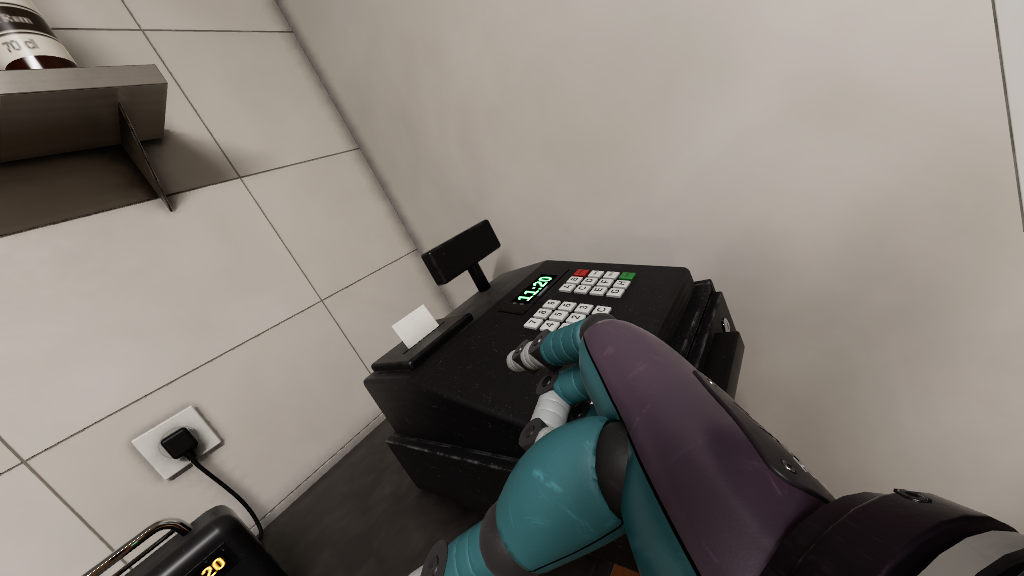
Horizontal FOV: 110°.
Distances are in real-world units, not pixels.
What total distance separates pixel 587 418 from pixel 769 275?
0.589 meters

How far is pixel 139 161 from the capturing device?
620 mm

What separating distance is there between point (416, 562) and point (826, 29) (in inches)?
30.40

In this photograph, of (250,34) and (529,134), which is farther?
(250,34)

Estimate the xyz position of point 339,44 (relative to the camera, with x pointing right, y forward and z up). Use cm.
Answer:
(-39.0, 82.1, 55.1)

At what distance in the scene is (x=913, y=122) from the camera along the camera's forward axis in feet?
1.313

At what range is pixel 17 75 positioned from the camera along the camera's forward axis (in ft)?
1.476

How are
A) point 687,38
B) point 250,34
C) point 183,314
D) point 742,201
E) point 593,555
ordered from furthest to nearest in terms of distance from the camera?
1. point 250,34
2. point 183,314
3. point 742,201
4. point 687,38
5. point 593,555

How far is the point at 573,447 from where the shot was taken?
9.2cm

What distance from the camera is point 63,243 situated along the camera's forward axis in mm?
569

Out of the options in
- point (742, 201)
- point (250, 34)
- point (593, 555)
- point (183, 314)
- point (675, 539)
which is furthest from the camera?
point (250, 34)

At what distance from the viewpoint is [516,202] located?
0.754 m

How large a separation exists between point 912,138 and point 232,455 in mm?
1101

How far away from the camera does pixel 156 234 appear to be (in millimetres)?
646

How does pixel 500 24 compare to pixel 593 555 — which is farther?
pixel 500 24

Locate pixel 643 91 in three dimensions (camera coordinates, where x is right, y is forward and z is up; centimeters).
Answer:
(19.2, 53.1, 28.7)

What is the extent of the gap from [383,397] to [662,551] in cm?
47.2

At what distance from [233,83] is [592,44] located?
0.756 metres

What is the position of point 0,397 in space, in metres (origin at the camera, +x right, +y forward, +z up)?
(-0.710, 0.504, -0.152)

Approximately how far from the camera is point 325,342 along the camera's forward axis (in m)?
0.809

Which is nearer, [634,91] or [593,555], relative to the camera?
[593,555]

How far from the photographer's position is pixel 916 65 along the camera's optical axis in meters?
0.380

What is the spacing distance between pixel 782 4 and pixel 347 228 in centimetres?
87.6
